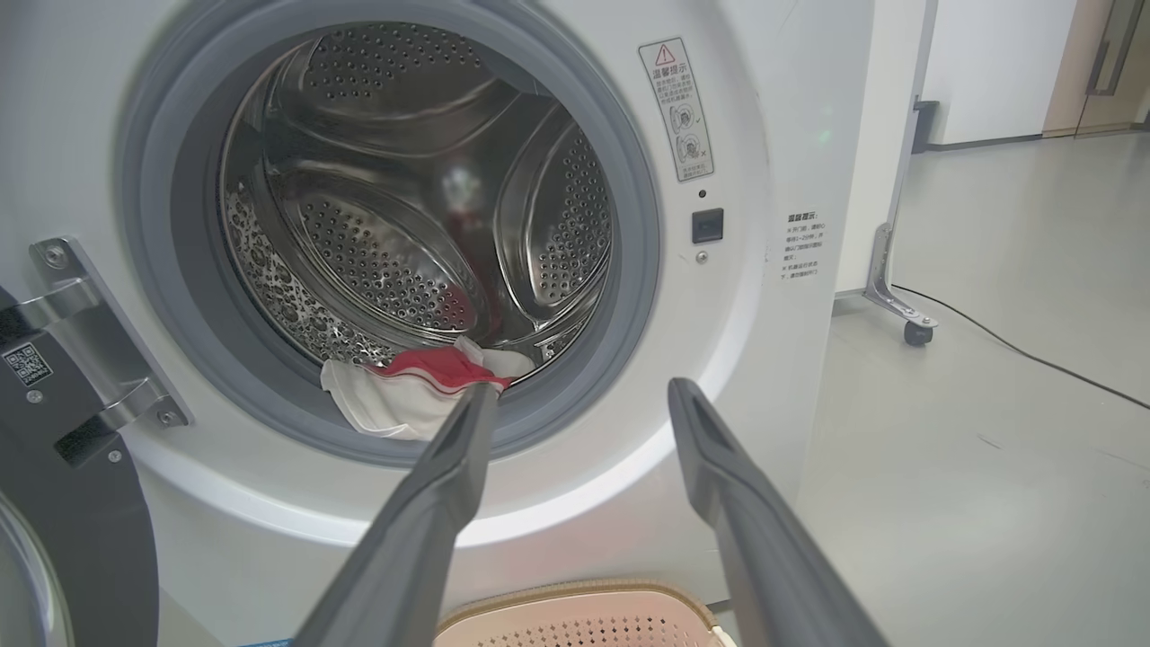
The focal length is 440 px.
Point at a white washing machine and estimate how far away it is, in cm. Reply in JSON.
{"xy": [513, 217], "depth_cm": 64.0}
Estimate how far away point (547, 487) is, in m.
0.404
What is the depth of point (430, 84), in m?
0.552
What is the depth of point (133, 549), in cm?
27.2
